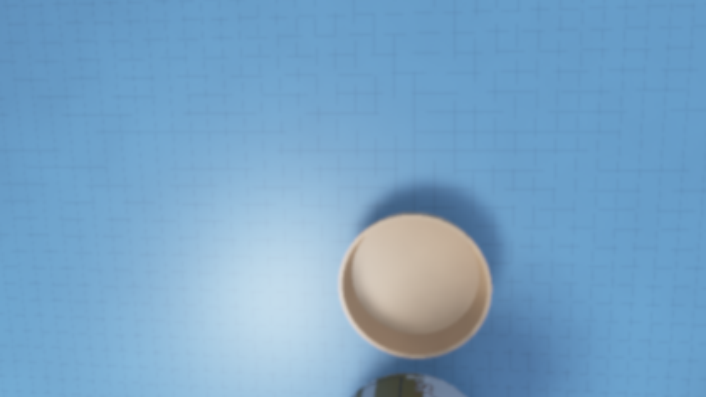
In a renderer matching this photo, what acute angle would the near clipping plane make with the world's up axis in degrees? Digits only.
74
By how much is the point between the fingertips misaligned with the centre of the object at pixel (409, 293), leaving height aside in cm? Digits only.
5
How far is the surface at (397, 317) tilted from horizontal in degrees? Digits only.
0
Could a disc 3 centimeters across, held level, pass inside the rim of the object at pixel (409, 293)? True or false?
True.
